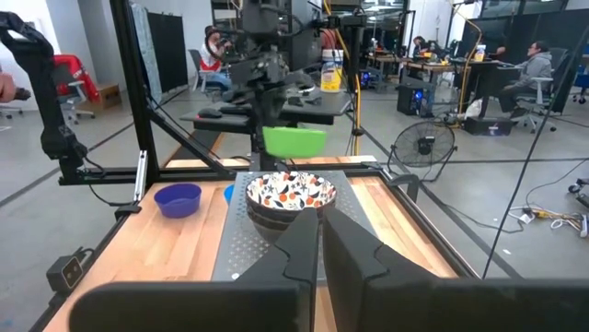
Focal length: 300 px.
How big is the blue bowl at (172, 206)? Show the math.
Actual size ~ 11.8 cm
Edge pixels: (155, 201), (199, 201)
Size in pixels = 199 - 155 = 44 px
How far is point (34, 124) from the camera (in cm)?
451.4
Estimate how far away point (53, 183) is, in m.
2.742
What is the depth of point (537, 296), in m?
0.036
